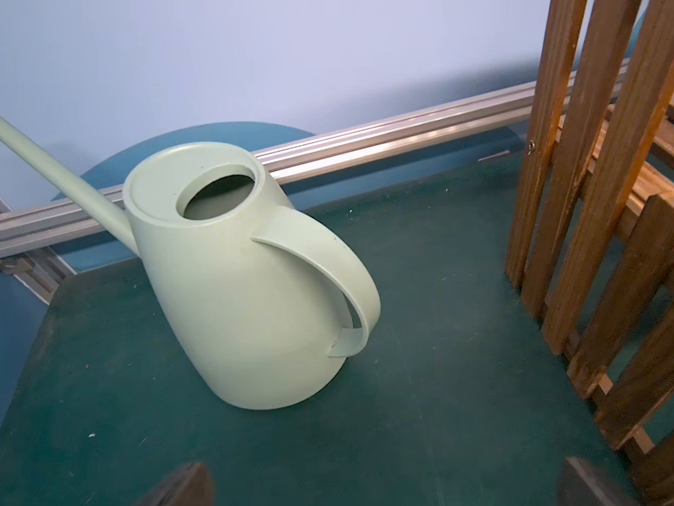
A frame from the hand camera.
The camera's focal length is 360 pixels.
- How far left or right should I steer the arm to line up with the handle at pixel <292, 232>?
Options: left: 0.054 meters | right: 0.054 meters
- left: 0.054 meters
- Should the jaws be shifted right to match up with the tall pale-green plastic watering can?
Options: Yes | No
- No
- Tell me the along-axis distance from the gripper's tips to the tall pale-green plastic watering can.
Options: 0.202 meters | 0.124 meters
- 0.124 meters
